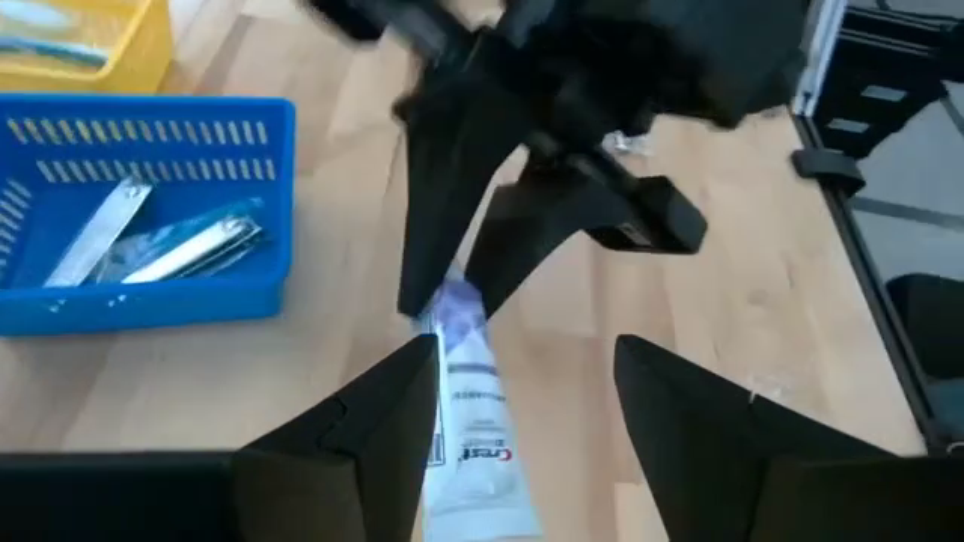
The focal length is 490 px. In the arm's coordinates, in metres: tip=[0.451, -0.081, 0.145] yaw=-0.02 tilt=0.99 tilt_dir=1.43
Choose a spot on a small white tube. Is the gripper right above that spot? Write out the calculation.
Small white tube: pixel (476, 497)
Going straight down, the gripper lands at: (499, 417)
Error right in the image ≈ -0.006 m
Error up in the image ≈ -0.021 m
Image right, in the arm's axes = (cos(yaw), sin(yaw)) = (cos(-0.02), sin(-0.02)) = (1.000, -0.020)
Image up, in the arm's axes = (-sin(yaw), cos(yaw)) = (0.020, 1.000)
Move = error right × image right + error up × image up = -0.006 × (1.000, -0.020) + (-0.021) × (0.020, 1.000) = (-0.006, -0.021) m
Target = tip + move = (0.451, -0.081) + (-0.006, -0.021) = (0.445, -0.102) m
Length of the move = √((-0.006)² + (-0.021)²) = 0.022 m
Lined up (within 0.02 m)? 0.022 ≥ 0.02, so no
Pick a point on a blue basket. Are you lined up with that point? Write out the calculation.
Blue basket: pixel (208, 145)
Going straight down, the gripper lands at: (499, 417)
Error right in the image ≈ -0.147 m
Error up in the image ≈ 0.165 m
Image right, in the arm's axes = (cos(yaw), sin(yaw)) = (cos(-0.02), sin(-0.02)) = (1.000, -0.020)
Image up, in the arm's axes = (-sin(yaw), cos(yaw)) = (0.020, 1.000)
Move = error right × image right + error up × image up = -0.147 × (1.000, -0.020) + 0.165 × (0.020, 1.000) = (-0.144, 0.168) m
Target = tip + move = (0.451, -0.081) + (-0.144, 0.168) = (0.307, 0.087) m
Length of the move = √((-0.144)² + 0.168²) = 0.221 m
Lined up (within 0.02 m)? 0.221 ≥ 0.02, so no
